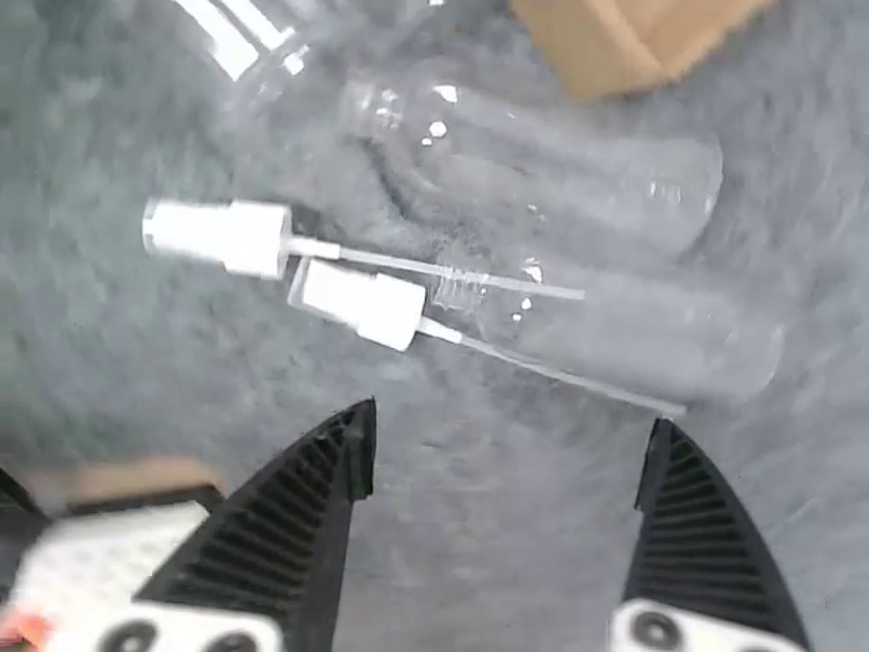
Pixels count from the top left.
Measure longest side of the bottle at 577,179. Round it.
about 14 cm
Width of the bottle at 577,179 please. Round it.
about 5 cm
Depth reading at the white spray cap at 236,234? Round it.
about 21 cm
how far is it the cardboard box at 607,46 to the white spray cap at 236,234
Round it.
about 13 cm
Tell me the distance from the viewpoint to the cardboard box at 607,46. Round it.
about 18 cm
